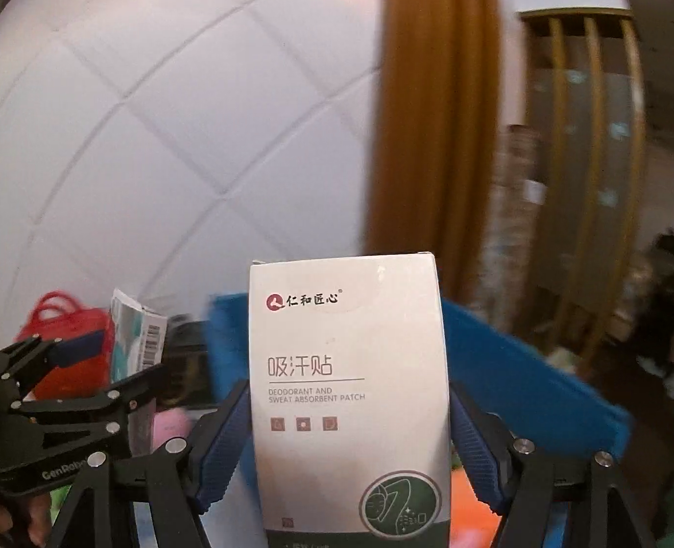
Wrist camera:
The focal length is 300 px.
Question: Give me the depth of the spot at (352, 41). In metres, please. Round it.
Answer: 0.73

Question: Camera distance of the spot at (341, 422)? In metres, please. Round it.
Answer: 0.10

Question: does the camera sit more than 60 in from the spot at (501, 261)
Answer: No

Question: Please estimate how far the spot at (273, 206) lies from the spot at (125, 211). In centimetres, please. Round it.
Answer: 42

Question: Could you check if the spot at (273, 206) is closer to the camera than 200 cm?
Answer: Yes

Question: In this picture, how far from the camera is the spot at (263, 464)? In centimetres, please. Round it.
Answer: 9

